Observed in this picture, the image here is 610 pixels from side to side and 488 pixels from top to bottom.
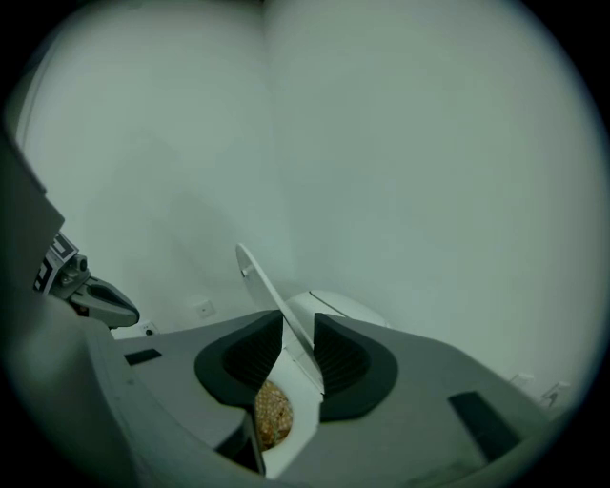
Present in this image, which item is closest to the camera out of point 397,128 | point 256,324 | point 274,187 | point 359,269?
point 256,324

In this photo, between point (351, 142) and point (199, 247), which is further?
point (199, 247)

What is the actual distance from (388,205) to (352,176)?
0.142m

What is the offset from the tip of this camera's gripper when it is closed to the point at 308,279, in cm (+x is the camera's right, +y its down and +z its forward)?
(3.1, 14.8, 67.9)

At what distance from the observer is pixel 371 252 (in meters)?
0.434

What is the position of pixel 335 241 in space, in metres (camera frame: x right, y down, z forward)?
(0.120, -0.009, 0.548)

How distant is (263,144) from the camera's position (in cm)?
61.9

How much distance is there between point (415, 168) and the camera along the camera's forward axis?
0.263 metres

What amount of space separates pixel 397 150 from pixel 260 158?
1.980 feet

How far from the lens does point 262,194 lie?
0.692m

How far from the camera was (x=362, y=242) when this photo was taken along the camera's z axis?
1.474ft

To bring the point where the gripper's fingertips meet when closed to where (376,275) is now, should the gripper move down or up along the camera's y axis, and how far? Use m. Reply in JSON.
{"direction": "down", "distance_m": 0.054}

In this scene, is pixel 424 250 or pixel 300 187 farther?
pixel 300 187

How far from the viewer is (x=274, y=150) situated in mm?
669

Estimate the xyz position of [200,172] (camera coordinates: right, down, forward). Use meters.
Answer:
(-0.433, -0.297, 0.487)

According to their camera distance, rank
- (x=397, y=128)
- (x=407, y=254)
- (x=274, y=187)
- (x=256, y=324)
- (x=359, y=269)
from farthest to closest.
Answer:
(x=274, y=187) > (x=359, y=269) > (x=407, y=254) > (x=397, y=128) > (x=256, y=324)

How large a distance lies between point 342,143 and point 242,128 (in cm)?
49.1

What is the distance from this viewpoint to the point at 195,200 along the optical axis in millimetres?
507

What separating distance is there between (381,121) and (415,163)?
0.140 metres

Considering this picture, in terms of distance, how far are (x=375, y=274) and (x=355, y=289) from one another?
120 millimetres

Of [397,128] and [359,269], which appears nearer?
[397,128]

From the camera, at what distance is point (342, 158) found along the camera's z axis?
40.6cm

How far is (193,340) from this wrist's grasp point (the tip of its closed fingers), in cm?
7.3

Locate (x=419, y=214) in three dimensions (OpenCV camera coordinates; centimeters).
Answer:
(28.2, -7.1, 29.0)

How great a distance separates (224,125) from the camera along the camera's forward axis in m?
0.479

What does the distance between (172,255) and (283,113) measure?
80.4 centimetres

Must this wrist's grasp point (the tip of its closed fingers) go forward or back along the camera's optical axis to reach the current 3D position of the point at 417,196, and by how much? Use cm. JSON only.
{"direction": "forward", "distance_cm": 17.4}
